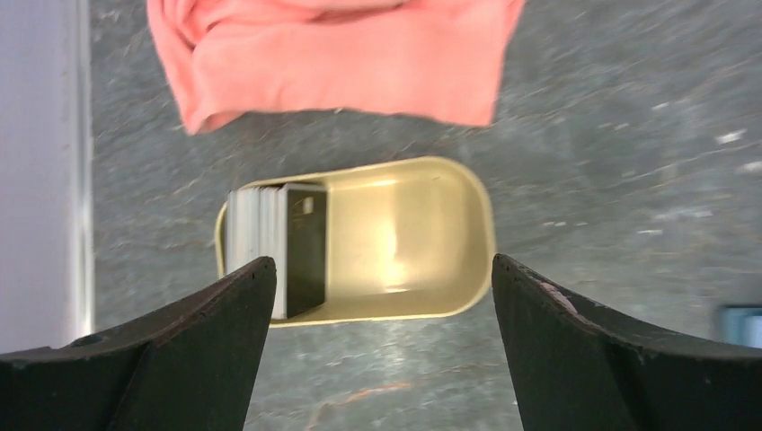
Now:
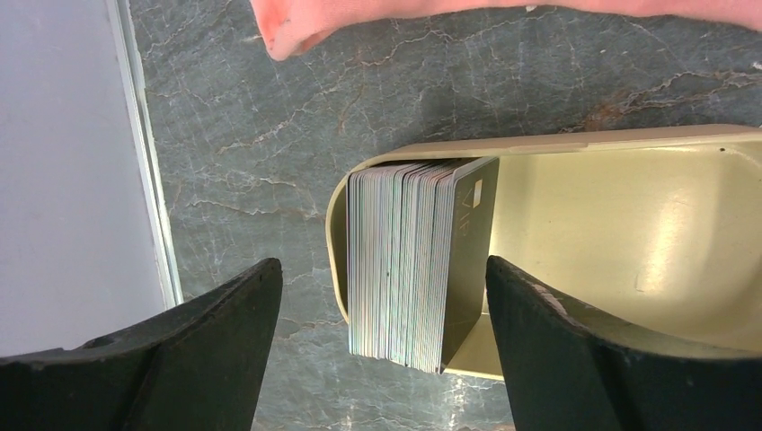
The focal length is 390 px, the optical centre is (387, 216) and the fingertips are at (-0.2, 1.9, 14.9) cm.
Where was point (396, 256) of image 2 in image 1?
[256, 244]
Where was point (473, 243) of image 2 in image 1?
[308, 237]
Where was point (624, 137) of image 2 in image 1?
[381, 165]
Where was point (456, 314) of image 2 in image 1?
[298, 284]
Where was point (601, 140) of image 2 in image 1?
[369, 166]
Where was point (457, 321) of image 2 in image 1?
[301, 291]
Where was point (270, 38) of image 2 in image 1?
[188, 121]
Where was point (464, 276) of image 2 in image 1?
[302, 259]
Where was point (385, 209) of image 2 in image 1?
[248, 211]
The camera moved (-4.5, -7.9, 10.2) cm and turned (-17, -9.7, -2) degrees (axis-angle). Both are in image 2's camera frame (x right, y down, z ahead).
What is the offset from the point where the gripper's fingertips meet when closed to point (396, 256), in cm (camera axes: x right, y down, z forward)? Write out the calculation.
Match in image 1: (256, 244)
Lens distortion: small
With the camera's turn undone = (256, 244) rotated by (17, 9.7, 2) degrees = (325, 124)
Disparity in y = 124 - 256 = -132 px
Pixels from centre = 124 - 216 = -92 px
Depth = (focal length * move down - pixels from centre * move ahead) / disparity = (390 * (-7.9) - (-92) * 10.2) / (-132) = (-3081 - (-938.4)) / (-132) = -2142.6 / (-132) = 16.2 cm
Right of the camera = (x - centre x) * depth / focal length = (396 - 387) * 16.2 / 390 = 0.4 cm
Down from the camera = (y - centre y) * depth / focal length = (256 - 216) * 16.2 / 390 = 1.7 cm
Offset = (right, down, depth) - fingertips = (0.4, 1.7, 16.2) - (-0.2, 1.9, 14.9) = (0.6, -0.2, 1.3) cm
Is that point where the fingertips would close? maybe
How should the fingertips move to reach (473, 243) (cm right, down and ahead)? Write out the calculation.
Match in image 1: (308, 237)
Lens distortion: small
With the camera's turn undone = (308, 237) rotated by (17, 9.7, 2) degrees = (376, 118)
Disparity in y = 118 - 243 = -125 px
Pixels from centre = 118 - 216 = -98 px
Depth = (focal length * move down - pixels from centre * move ahead) / disparity = (390 * (-7.9) - (-98) * 10.2) / (-125) = (-3081 - (-999.6)) / (-125) = -2081.4 / (-125) = 16.7 cm
Right of the camera = (x - centre x) * depth / focal length = (473 - 387) * 16.7 / 390 = 3.7 cm
Down from the camera = (y - centre y) * depth / focal length = (243 - 216) * 16.7 / 390 = 1.2 cm
Offset = (right, down, depth) - fingertips = (3.7, 1.2, 16.7) - (-0.2, 1.9, 14.9) = (3.9, -0.7, 1.8) cm
Is that point where the fingertips would close? no
